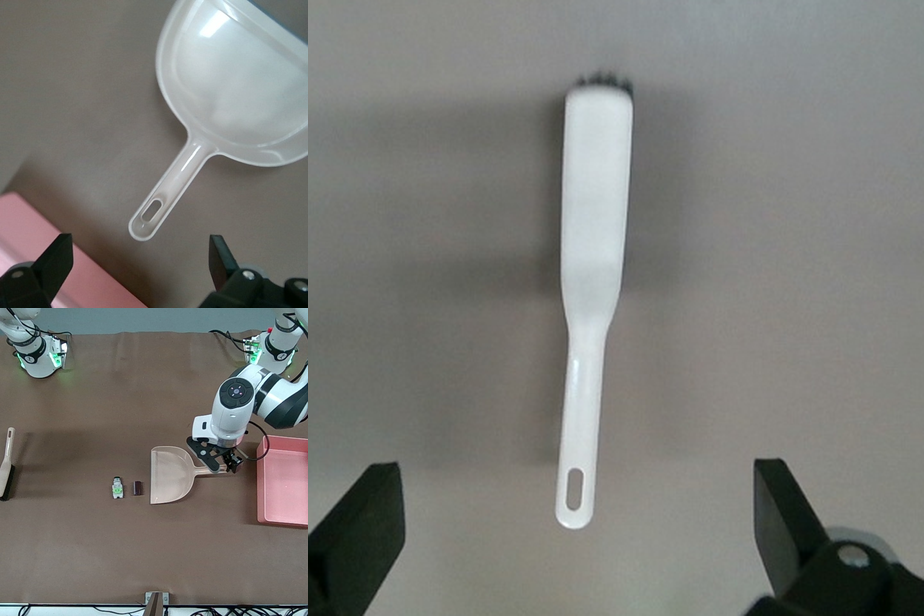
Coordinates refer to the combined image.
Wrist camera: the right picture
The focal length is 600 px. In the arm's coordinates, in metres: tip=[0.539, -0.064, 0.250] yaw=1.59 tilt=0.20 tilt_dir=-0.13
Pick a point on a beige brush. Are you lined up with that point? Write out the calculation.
Beige brush: pixel (591, 221)
Going straight down, the gripper lands at: (607, 241)
Offset right in the picture ≈ -0.009 m
Offset up in the picture ≈ 0.014 m
Picture right, in the arm's axes = (cos(yaw), sin(yaw)) = (cos(1.59), sin(1.59)) = (-0.019, 1.000)
Picture up, in the arm's axes = (-sin(yaw), cos(yaw)) = (-1.000, -0.019)
Move = offset right * picture right + offset up * picture up = -0.009 * (-0.019, 1.000) + 0.014 * (-1.000, -0.019) = (-0.014, -0.009) m
Target = tip + move = (0.539, -0.064) + (-0.014, -0.009) = (0.525, -0.073) m
Length of the move = sqrt((-0.014)^2 + (-0.009)^2) = 0.017 m
Lined up (within 0.02 m)? 0.017 < 0.02, so yes
